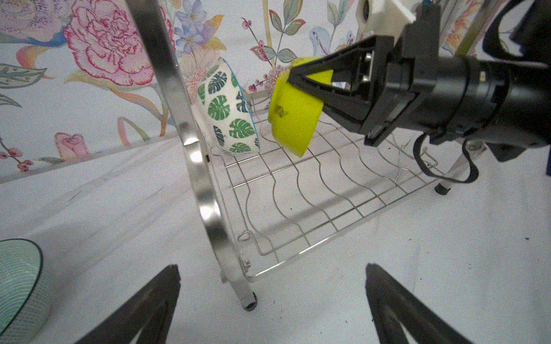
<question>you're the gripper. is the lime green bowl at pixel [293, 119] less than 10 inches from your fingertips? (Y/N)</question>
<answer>Y</answer>
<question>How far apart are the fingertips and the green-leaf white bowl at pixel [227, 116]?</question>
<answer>about 6.4 inches</answer>
